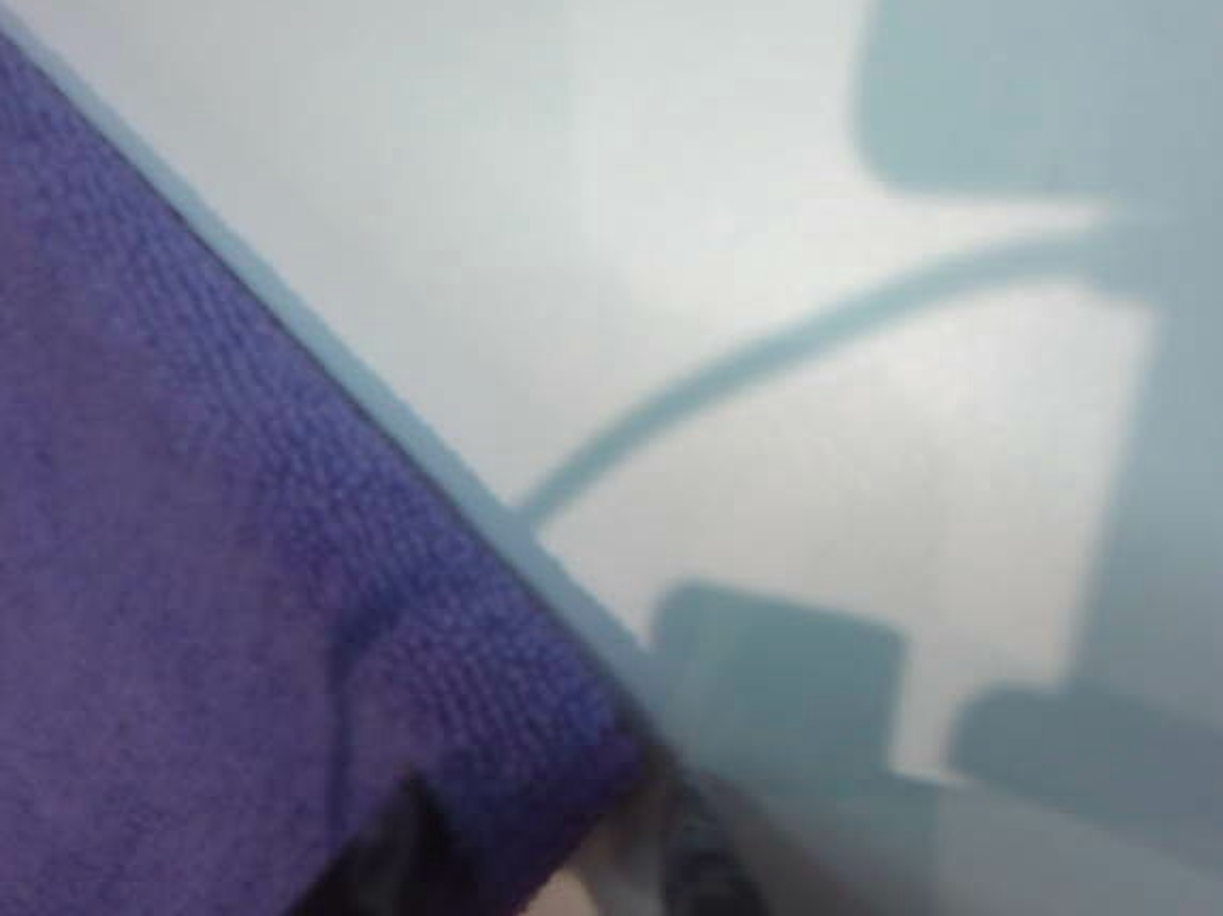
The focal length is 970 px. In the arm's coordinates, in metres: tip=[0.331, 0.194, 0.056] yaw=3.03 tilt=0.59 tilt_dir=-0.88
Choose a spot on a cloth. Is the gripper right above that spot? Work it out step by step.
Cloth: pixel (182, 598)
Spot straight below the gripper: (584, 750)
Offset right in the image: about -0.060 m
Offset up in the image: about 0.006 m
Image right, in the arm's axes = (cos(yaw), sin(yaw)) = (cos(3.03), sin(3.03)) = (-0.994, 0.111)
Image up, in the arm's axes = (-sin(yaw), cos(yaw)) = (-0.111, -0.994)
Move = offset right * image right + offset up * image up = -0.060 * (-0.994, 0.111) + 0.006 * (-0.111, -0.994) = (0.059, -0.013) m
Target = tip + move = (0.331, 0.194) + (0.059, -0.013) = (0.390, 0.181) m
Distance to move = sqrt(0.059^2 + (-0.013)^2) = 0.060 m
Lined up (within 0.02 m)? 0.060 >= 0.02, so no
